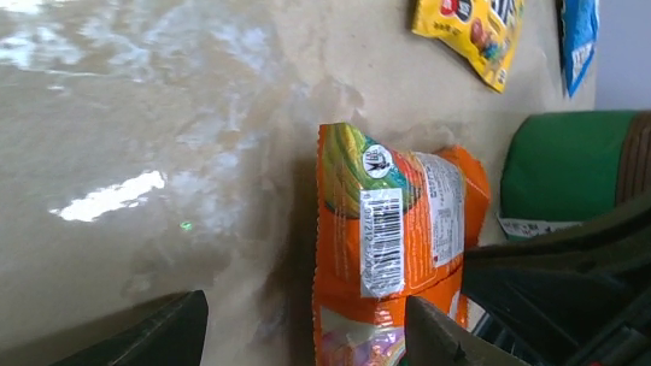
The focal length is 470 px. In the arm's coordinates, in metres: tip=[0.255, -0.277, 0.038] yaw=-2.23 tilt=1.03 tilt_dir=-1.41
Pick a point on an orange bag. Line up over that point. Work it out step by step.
Orange bag: at (388, 295)
Going straight down, the gripper lands at: (243, 285)
Offset right in the picture ≈ 0.026 m
Offset up in the picture ≈ 0.000 m
Picture right, in the arm's axes = (cos(yaw), sin(yaw)) = (cos(-2.23), sin(-2.23)) = (-0.612, -0.790)
Picture up, in the arm's axes = (-sin(yaw), cos(yaw)) = (0.790, -0.612)
Move = offset right × picture right + offset up × picture up = 0.026 × (-0.612, -0.790) + 0.000 × (0.790, -0.612) = (-0.016, -0.021) m
Target = tip + move = (0.255, -0.277) + (-0.016, -0.021) = (0.239, -0.298) m
Distance to move = √((-0.016)² + (-0.021)²) = 0.026 m
Lined up to begin with (within 0.02 m)? 0.026 ≥ 0.02, so no
